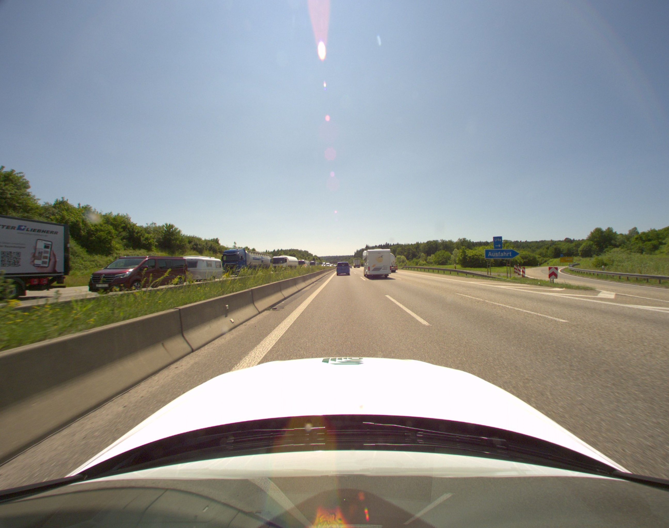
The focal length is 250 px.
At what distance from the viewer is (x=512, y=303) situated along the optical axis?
28.9 feet

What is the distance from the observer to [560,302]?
890cm

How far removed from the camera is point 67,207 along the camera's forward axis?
29316 millimetres

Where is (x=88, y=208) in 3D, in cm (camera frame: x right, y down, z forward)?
(-3250, -693, 3250)

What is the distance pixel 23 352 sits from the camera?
2.25 metres

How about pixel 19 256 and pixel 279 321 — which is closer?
pixel 279 321

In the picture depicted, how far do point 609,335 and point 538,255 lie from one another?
94.5 meters

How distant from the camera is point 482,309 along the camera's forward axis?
25.9 feet

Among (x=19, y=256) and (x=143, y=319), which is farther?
(x=19, y=256)

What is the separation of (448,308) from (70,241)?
60.2 feet

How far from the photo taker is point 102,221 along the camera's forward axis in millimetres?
33792

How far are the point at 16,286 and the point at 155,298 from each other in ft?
7.63

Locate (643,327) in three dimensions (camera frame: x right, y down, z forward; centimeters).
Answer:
(668, 142, 550)

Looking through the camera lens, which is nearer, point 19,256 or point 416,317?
point 416,317

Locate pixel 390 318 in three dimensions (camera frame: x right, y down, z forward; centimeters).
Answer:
(141, 151, 690)

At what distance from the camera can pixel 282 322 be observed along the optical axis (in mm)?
6656

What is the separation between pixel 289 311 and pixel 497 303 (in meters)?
7.41

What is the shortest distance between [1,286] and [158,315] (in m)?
1.63

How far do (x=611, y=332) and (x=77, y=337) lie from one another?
29.3 feet

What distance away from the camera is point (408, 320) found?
6.54m

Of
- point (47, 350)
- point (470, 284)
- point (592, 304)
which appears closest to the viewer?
point (47, 350)

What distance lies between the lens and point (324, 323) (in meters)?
6.49

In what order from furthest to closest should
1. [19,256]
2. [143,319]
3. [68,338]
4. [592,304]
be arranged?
1. [19,256]
2. [592,304]
3. [143,319]
4. [68,338]
